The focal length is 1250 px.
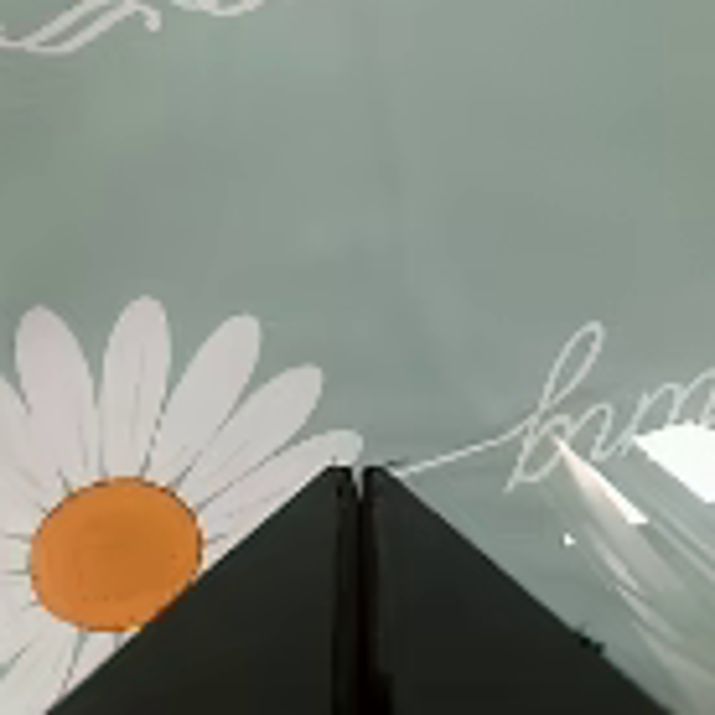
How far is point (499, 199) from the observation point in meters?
0.281

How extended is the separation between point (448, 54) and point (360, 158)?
0.029m

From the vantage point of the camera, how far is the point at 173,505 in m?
0.282

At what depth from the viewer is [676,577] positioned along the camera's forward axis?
0.329 m

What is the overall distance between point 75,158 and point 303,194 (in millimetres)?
48

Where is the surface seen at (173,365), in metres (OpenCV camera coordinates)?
(-0.040, 0.002, 0.271)

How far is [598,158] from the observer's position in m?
0.285

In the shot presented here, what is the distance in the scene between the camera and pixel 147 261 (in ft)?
0.861

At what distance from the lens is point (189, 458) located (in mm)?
279

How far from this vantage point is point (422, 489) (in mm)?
298

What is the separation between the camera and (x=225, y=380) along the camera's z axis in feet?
0.906

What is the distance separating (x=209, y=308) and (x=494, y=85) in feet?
0.261

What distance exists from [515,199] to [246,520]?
0.096 metres

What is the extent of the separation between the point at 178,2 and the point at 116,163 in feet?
0.114

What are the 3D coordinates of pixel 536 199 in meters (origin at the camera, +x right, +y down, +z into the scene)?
(0.041, -0.036, 0.284)

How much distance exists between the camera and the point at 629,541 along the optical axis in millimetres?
321

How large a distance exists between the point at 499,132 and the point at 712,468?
109 millimetres

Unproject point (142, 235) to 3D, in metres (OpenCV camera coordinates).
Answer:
(-0.045, -0.026, 0.261)
